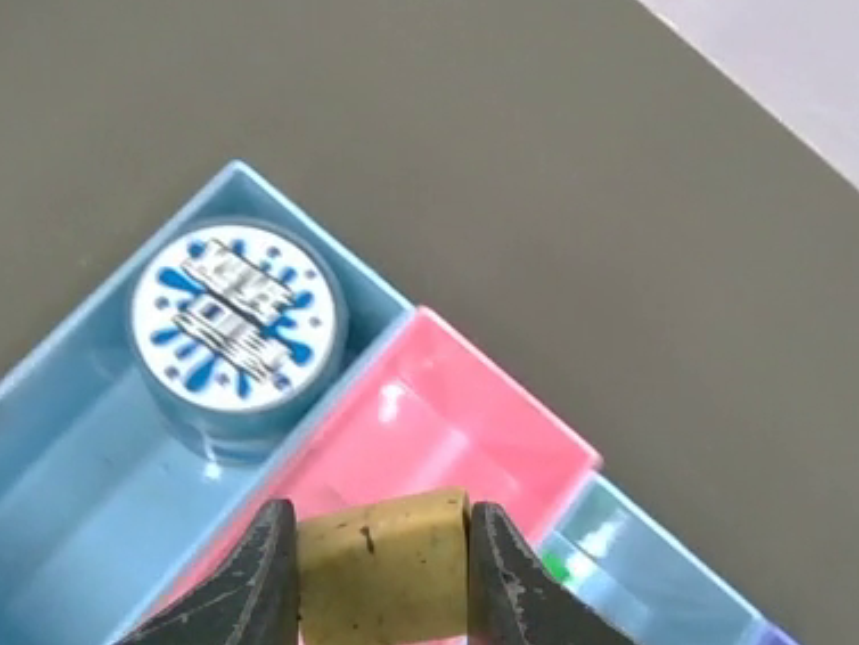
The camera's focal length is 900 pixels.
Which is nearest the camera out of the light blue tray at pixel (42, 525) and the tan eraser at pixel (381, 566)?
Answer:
Closer: the tan eraser
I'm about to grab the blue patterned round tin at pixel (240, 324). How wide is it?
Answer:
6.4 cm wide.
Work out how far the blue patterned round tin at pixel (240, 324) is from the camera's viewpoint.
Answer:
Roughly 26.5 cm from the viewpoint.
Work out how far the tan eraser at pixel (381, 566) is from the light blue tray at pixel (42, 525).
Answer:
Straight line: 21.2 cm.
